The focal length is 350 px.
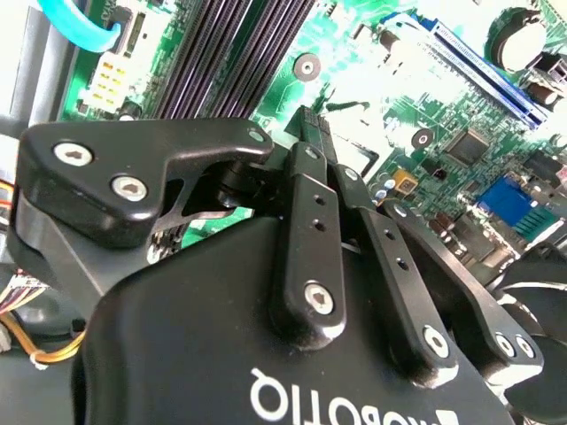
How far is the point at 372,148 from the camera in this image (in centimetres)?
17.7

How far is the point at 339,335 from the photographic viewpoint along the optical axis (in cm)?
7.3

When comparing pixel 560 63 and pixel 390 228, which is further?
pixel 560 63

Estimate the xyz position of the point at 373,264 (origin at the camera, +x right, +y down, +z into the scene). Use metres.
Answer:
(0.024, 0.014, 0.092)

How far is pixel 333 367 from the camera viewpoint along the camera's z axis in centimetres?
6.6

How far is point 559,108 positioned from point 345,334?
0.200 meters

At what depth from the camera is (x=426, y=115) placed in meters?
0.178

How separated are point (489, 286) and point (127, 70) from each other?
0.674 ft

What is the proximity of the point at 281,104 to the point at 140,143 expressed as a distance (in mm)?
87

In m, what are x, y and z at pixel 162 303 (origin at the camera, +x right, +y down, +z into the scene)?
(-0.021, 0.016, 0.061)

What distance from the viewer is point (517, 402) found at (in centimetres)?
16.2

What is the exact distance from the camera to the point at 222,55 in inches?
5.38

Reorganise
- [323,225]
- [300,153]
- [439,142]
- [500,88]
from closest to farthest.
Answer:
[323,225], [300,153], [500,88], [439,142]

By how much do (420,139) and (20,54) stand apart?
186mm

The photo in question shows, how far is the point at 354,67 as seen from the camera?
155 mm

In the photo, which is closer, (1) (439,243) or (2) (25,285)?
(1) (439,243)

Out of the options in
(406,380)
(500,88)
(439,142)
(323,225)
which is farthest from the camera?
(439,142)

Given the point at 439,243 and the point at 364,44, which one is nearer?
the point at 439,243

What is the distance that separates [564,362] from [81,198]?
19.7 centimetres

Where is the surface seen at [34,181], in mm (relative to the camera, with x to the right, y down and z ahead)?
(-49, -6, 69)

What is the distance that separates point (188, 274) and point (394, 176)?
15.3 cm

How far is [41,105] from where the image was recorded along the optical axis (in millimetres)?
149

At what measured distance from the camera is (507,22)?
0.156 meters
